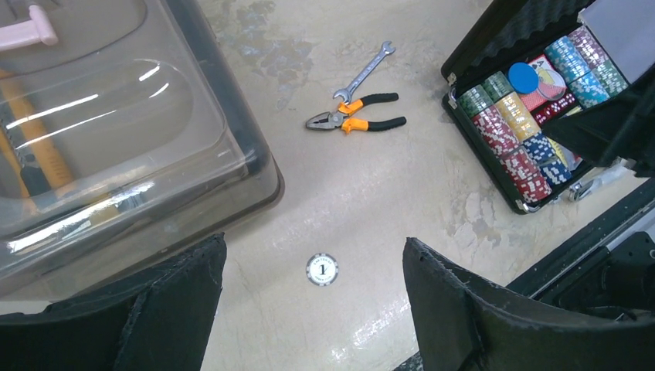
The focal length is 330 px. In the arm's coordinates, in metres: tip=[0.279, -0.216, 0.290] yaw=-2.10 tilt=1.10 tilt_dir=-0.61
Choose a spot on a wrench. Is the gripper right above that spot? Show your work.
Wrench: pixel (344, 93)
Where the gripper would land: (290, 263)
Offset right in the image ~ 0.068 m
Offset up in the image ~ 0.237 m
Image right, in the arm's axes = (cos(yaw), sin(yaw)) = (cos(-2.10), sin(-2.10)) = (-0.505, -0.863)
Image up, in the arm's axes = (-sin(yaw), cos(yaw)) = (0.863, -0.505)
Move = offset right * image right + offset up * image up = 0.068 * (-0.505, -0.863) + 0.237 * (0.863, -0.505) = (0.170, -0.178) m
Target = tip + move = (0.279, -0.216) + (0.170, -0.178) = (0.449, -0.394) m
Length of the move = sqrt(0.170**2 + (-0.178)**2) = 0.246 m
Lined up (within 0.02 m)? 0.246 >= 0.02, so no
